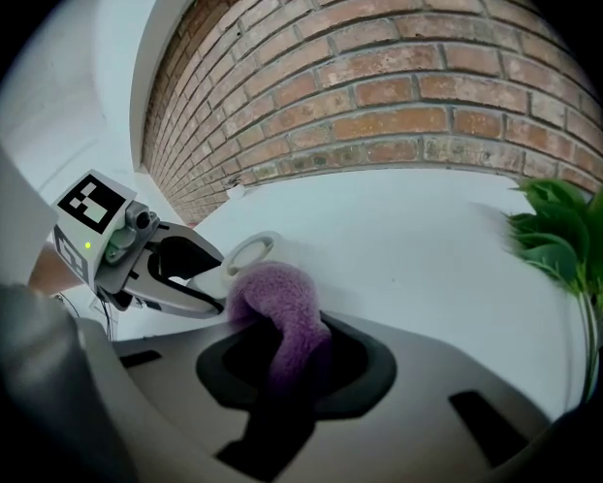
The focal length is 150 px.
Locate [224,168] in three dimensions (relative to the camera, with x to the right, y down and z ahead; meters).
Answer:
(-0.315, -0.299, 0.516)

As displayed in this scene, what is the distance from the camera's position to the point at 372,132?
0.233m

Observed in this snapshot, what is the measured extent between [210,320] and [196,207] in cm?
117.6

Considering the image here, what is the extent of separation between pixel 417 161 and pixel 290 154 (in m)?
0.304

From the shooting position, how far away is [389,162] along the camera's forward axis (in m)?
0.259

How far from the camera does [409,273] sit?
10.9 centimetres

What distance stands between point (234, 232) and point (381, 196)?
279 millimetres

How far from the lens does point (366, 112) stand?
0.211 metres

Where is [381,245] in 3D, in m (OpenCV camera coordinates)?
(0.083, 0.005, 0.141)

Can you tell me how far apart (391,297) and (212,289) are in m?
0.169

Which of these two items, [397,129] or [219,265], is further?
[397,129]

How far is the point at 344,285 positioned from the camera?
0.125 metres

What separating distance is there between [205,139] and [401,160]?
26.39 inches

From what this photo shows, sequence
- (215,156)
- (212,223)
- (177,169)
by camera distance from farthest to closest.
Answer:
(177,169), (215,156), (212,223)

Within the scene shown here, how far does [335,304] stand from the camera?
116mm

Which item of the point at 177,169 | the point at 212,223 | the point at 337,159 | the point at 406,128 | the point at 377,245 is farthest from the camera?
the point at 177,169

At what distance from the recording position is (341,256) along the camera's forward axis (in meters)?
0.150

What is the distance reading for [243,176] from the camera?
1.641 ft

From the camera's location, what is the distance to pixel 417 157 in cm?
22.1

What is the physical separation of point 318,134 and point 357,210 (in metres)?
0.224

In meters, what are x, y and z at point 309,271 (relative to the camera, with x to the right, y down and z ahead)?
(0.009, 0.031, 0.150)

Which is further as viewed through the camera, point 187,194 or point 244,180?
point 187,194

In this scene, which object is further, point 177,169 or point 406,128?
point 177,169
